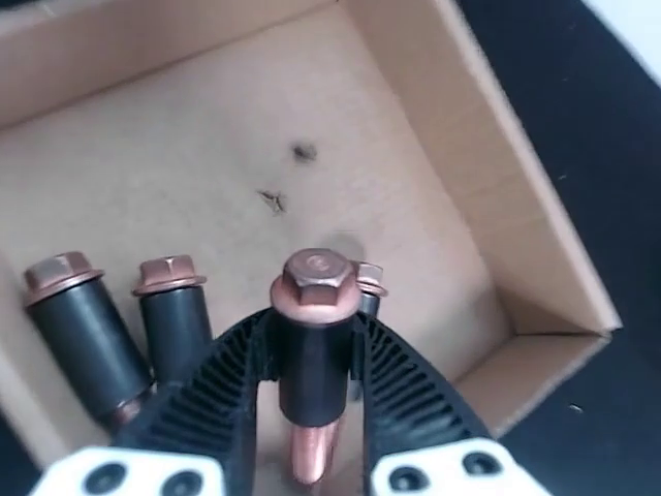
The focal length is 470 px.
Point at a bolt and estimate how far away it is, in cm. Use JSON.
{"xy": [63, 271], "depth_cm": 13.2}
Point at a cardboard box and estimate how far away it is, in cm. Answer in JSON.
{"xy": [426, 185], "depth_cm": 18.8}
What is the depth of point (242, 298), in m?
0.158
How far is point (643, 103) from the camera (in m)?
0.251
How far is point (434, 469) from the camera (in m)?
0.075
